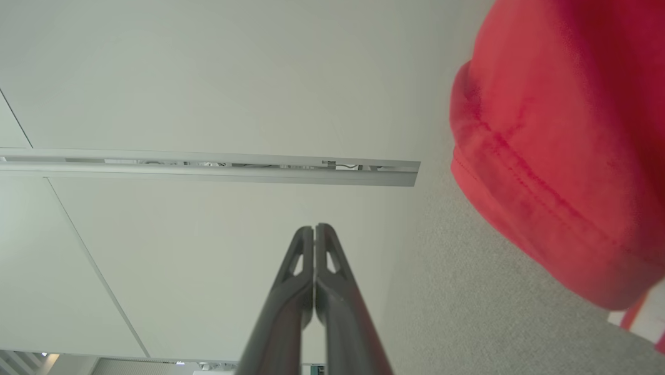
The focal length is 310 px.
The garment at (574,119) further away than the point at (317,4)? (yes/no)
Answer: No
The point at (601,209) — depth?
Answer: It's about 9.6 cm away.
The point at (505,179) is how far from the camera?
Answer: Close to 13.5 cm.
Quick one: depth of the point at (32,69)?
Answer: It's roughly 59.0 cm from the lens.
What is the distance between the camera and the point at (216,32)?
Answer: Around 62.2 cm.
